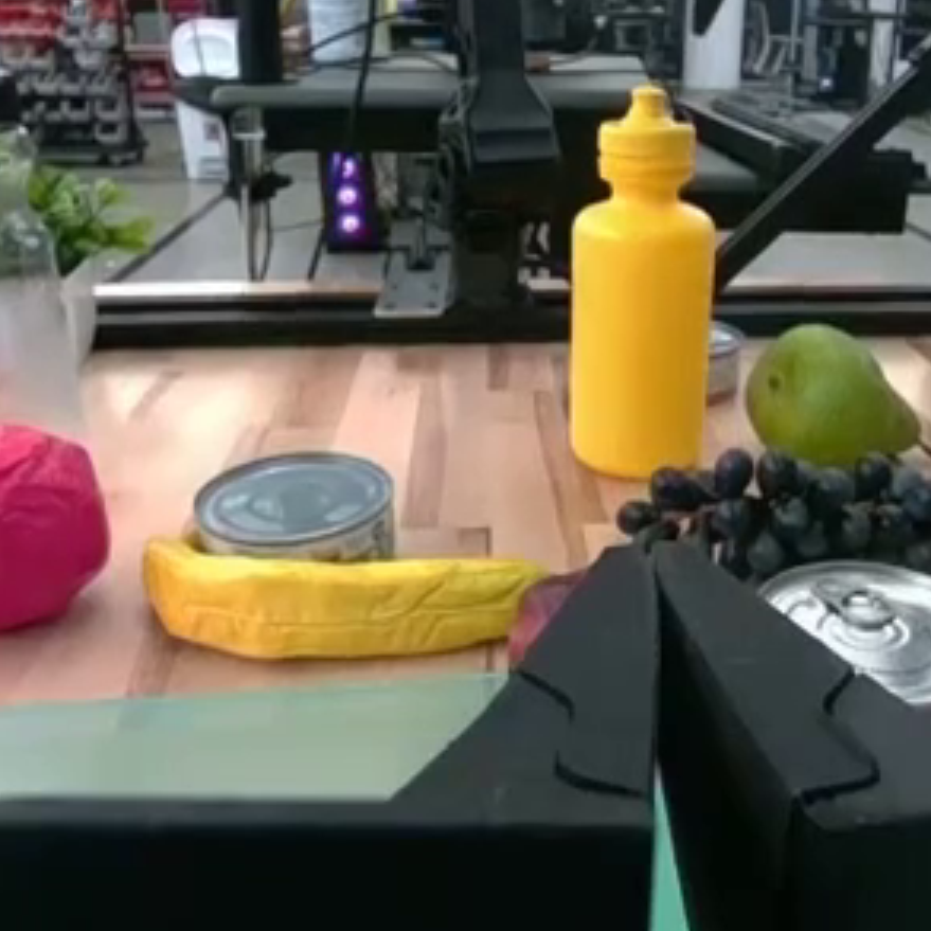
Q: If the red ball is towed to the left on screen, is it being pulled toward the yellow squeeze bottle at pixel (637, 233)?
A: no
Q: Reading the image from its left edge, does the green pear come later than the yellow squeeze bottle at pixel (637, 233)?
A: yes
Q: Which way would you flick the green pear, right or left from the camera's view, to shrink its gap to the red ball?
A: left
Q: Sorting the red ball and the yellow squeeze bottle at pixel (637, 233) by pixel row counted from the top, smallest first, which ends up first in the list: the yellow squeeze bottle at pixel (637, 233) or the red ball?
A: the yellow squeeze bottle
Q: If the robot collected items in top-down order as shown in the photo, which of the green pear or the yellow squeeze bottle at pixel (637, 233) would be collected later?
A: the green pear
